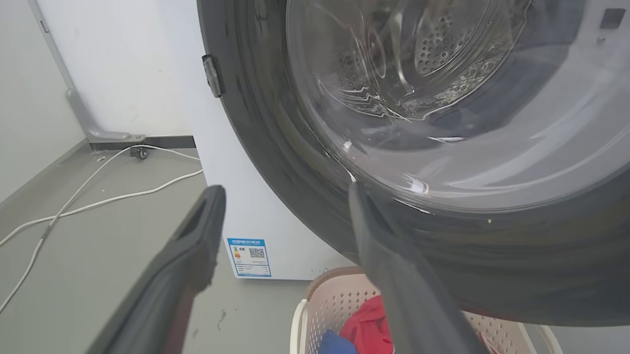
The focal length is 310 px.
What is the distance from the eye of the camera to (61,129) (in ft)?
3.23

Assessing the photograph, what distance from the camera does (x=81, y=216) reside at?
86.8 cm

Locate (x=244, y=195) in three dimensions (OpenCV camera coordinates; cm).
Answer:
(-11.4, 2.9, 49.6)

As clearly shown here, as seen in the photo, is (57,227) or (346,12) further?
(57,227)

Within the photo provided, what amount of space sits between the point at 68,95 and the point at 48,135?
16.2 centimetres

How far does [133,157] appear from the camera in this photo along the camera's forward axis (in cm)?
112.1

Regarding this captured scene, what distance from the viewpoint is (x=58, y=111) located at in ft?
3.19

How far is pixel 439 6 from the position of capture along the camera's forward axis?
37.0 centimetres

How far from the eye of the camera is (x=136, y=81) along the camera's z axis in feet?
3.29

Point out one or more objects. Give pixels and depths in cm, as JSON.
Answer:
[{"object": "perforated steel drum", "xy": [437, 47], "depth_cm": 40.1}]

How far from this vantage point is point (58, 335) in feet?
1.91

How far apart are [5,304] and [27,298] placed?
49 millimetres

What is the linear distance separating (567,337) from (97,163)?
138.7 cm

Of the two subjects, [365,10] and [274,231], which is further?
[274,231]

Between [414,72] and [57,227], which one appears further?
[57,227]

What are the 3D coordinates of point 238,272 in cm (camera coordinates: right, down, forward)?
(-15.5, 19.1, 62.3)

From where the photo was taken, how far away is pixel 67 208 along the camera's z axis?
90.3 cm

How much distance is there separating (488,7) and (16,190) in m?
1.19
